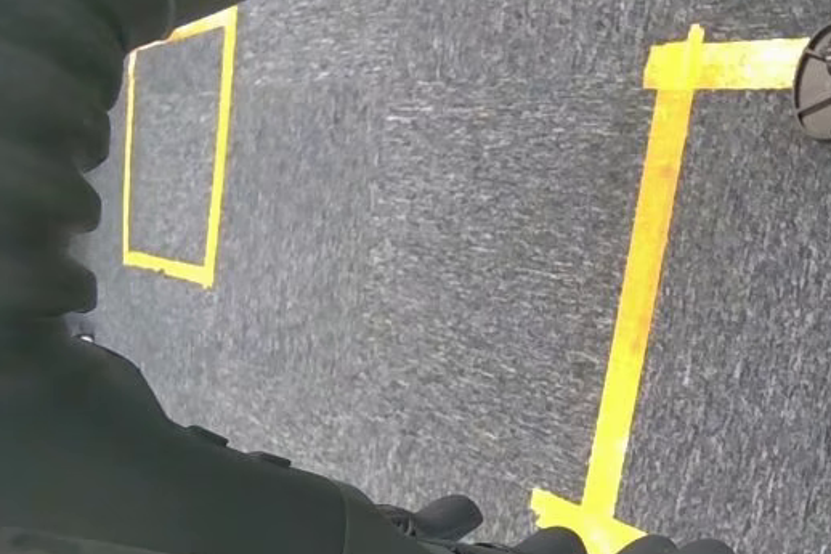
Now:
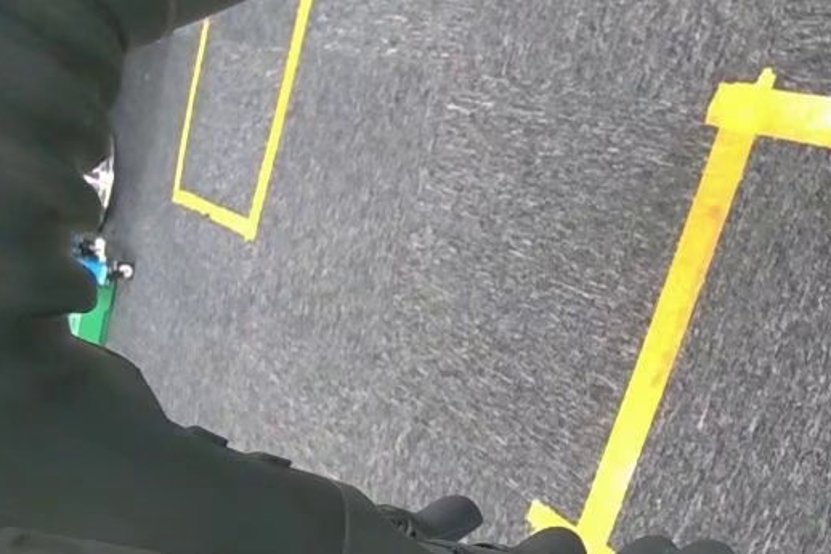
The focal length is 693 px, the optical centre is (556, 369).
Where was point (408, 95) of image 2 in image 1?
[346, 114]
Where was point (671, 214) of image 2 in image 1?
[624, 181]
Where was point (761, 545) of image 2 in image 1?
[765, 486]
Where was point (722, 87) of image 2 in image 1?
[654, 50]
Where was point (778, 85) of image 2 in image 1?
[708, 38]
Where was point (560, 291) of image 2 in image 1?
[528, 277]
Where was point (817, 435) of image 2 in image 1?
[801, 369]
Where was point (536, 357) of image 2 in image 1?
[514, 347]
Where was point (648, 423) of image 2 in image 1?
[635, 389]
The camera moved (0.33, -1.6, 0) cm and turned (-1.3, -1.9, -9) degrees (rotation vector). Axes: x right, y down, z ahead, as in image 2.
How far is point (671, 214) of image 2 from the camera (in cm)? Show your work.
In image 1: (624, 181)
Lens distortion: small
With the camera's turn undone = (624, 181) rotated by (1.3, 1.9, 9) degrees = (678, 178)
Shift in y = 178 − 214 = -36 px
Pixels from centre = 178 − 369 = -191 px
Depth = (focal length × move down − pixels from centre × move ahead) / shift = (693 × (-1.6) − (-191) × 0) / (-36) = (-1108.8 − 0) / (-36) = -1108.8 / (-36) = 30.8 cm
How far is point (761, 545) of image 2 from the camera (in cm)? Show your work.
In image 1: (765, 486)
Lens distortion: small
With the camera's turn undone = (765, 486) rotated by (1.3, 1.9, 9) degrees = (769, 504)
Shift in y = 504 − 545 = -41 px
Pixels from centre = 504 − 369 = 135 px
Depth = (focal length × move down − pixels from centre × move ahead) / shift = (693 × (-1.6) − 135 × 0) / (-41) = (-1108.8 − 0) / (-41) = -1108.8 / (-41) = 27.0 cm
